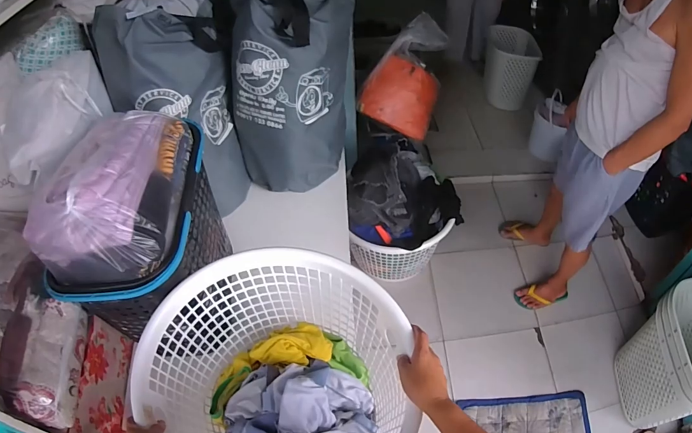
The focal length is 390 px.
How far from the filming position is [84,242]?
1.608 feet

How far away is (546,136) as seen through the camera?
5.574 feet

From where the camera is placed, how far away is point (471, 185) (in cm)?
174.2

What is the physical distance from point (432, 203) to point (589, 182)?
0.56 metres

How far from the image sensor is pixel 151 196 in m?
0.59

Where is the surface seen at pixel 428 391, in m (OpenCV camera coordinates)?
(0.103, 0.228, 0.463)

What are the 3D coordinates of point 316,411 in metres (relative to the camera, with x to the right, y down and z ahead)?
(-0.059, 0.357, 0.651)

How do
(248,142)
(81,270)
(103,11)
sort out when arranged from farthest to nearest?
1. (248,142)
2. (103,11)
3. (81,270)

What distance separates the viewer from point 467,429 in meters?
0.40

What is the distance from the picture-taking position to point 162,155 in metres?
0.67

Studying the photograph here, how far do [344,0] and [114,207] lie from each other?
0.74 meters

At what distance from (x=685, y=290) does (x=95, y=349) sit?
1.76 meters

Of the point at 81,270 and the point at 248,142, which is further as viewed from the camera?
the point at 248,142

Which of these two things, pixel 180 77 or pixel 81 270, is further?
pixel 180 77

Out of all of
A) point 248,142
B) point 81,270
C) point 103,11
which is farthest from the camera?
point 248,142

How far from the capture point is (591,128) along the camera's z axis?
0.82 m

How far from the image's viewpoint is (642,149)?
70.1 cm

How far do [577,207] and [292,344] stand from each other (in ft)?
2.66

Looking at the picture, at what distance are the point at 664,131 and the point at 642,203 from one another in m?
1.05

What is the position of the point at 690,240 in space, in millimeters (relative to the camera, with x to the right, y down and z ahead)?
(1393, 109, 1123)

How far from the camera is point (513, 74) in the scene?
184.8cm

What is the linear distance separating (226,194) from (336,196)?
331 millimetres
